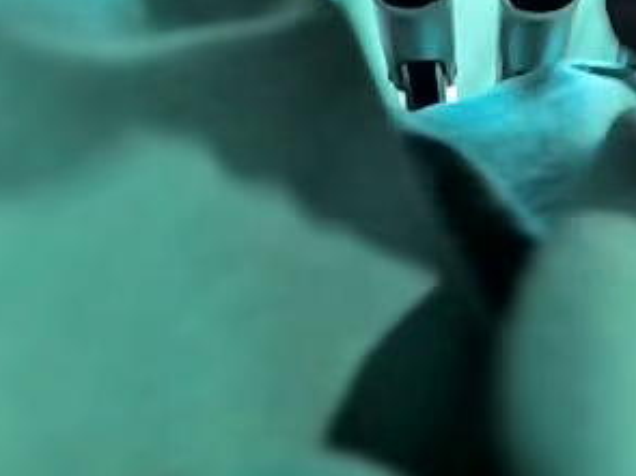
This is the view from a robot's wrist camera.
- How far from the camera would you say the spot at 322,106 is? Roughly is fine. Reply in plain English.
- Its depth is about 9 centimeters.
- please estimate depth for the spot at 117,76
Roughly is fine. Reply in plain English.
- The camera is 9 centimeters from the spot at 117,76.
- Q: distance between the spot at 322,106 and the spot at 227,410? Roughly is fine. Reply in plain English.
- Roughly 4 centimeters in a straight line.
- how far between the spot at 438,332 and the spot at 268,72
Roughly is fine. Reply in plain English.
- 4 centimeters
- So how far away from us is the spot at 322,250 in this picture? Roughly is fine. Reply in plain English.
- It's about 8 centimeters away.
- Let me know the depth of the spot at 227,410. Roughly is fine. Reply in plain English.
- Roughly 7 centimeters.
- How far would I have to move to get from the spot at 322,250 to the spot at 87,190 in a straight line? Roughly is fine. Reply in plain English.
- ~3 centimeters
